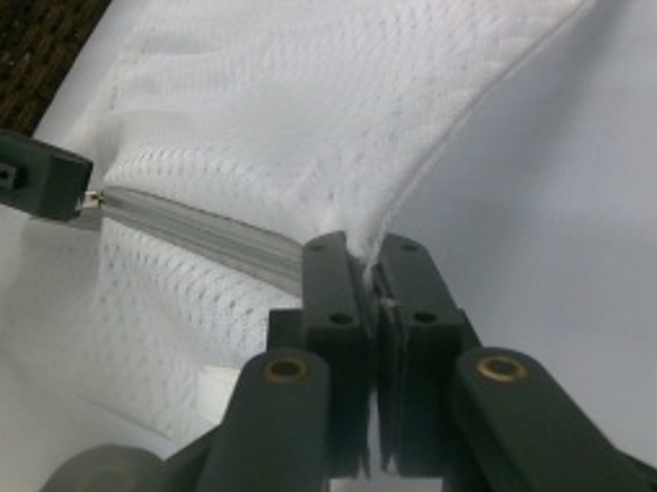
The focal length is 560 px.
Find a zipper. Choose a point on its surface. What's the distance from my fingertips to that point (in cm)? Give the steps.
Where the fingertips would meet: at (353, 289), depth ≈ 11.2 cm
Zipper: at (203, 231), depth ≈ 19.0 cm
Ahead = object depth - fingertip depth = 19.0 - 11.2 = 7.8 cm
Right of the fingertips ≈ -4.5 cm
Down from the fingertips ≈ -1.4 cm
Total distance = √(ahead² + right² + down²) = √(7.8² + (-4.5)² + (-1.4)²) = 9.1 cm
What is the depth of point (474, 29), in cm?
18.1
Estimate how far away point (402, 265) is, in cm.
9.6
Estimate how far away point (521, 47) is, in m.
0.166
